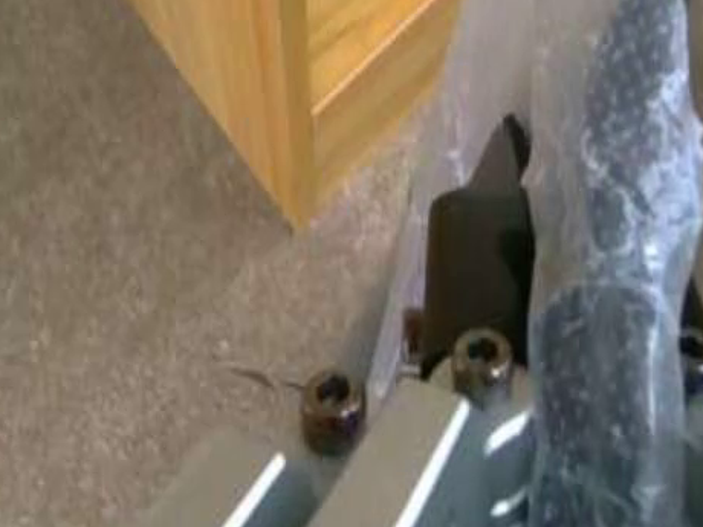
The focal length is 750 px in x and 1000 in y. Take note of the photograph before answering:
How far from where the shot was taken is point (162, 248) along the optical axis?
0.456 meters

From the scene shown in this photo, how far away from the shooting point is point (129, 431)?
424mm

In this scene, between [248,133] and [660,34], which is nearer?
[660,34]

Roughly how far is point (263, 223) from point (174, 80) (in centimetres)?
9.8

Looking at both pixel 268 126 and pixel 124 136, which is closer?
pixel 268 126

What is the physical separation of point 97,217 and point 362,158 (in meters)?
0.156

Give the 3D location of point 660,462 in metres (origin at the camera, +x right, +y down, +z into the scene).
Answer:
(0.038, 0.019, 0.090)

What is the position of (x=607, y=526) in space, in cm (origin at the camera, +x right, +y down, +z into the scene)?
(3.2, 2.4, 9.1)

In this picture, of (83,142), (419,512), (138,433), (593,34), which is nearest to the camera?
(419,512)

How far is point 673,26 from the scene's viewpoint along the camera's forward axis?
0.314 ft

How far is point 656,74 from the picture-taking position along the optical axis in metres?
0.096

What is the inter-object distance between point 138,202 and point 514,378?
39.5cm

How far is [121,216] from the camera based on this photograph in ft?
1.520

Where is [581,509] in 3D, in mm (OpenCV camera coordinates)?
(29, 23, 92)

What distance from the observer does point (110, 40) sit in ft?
1.653

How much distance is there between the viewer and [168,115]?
19.10 inches

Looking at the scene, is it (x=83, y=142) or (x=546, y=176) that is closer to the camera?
(x=546, y=176)

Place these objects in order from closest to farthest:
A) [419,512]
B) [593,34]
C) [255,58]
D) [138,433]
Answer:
[419,512] < [593,34] < [255,58] < [138,433]

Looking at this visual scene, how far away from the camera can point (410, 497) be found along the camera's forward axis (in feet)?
0.261

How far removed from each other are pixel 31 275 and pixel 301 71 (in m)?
0.198

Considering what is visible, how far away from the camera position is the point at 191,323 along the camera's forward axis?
44.2 centimetres

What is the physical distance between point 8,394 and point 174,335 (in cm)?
8.6

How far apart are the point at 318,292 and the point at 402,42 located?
0.395 ft
